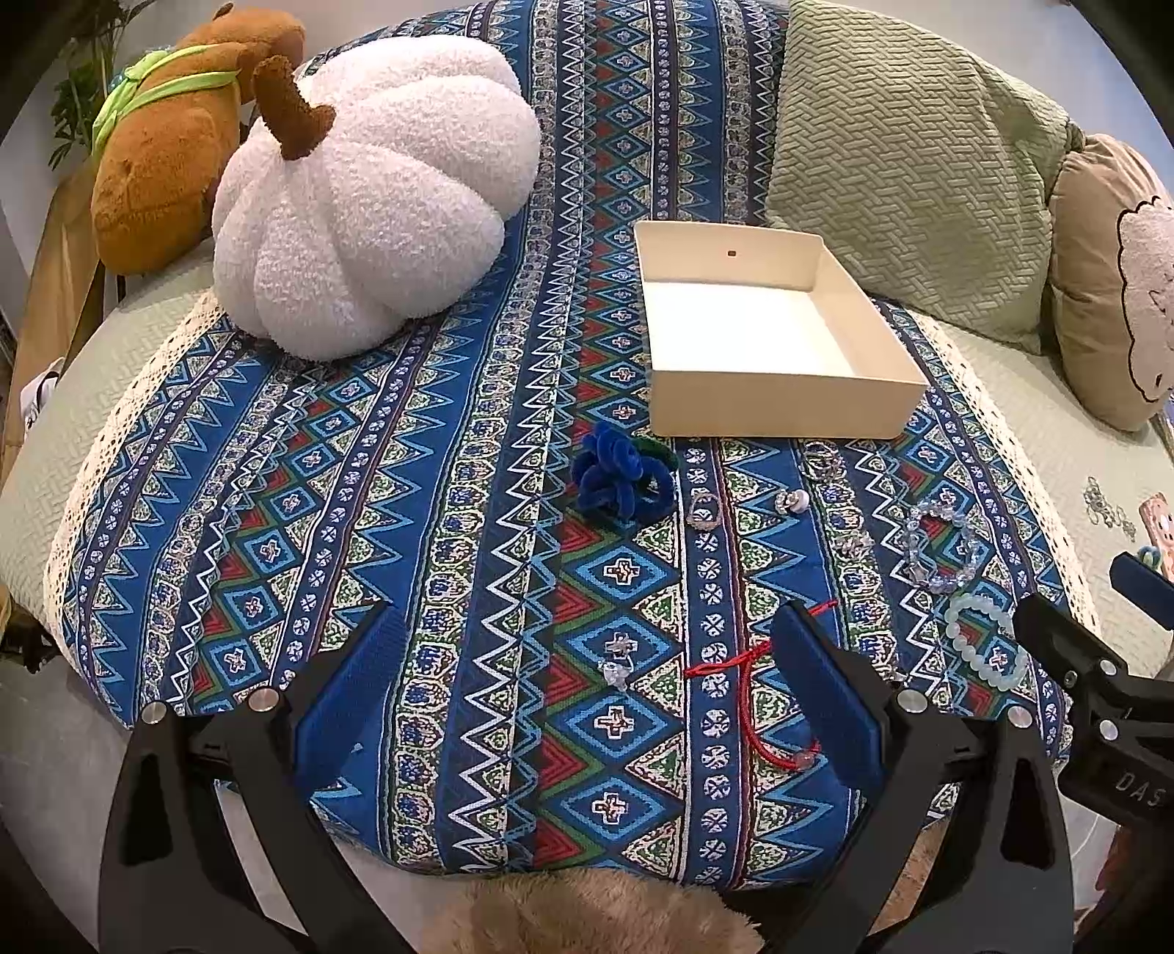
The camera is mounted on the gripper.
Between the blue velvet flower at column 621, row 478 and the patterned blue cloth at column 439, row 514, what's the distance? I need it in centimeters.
9.9
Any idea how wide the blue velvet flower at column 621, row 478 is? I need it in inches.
2.1
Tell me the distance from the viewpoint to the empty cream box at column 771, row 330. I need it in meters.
0.317
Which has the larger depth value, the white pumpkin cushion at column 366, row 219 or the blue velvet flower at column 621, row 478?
white pumpkin cushion
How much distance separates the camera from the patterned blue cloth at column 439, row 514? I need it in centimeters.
23.1
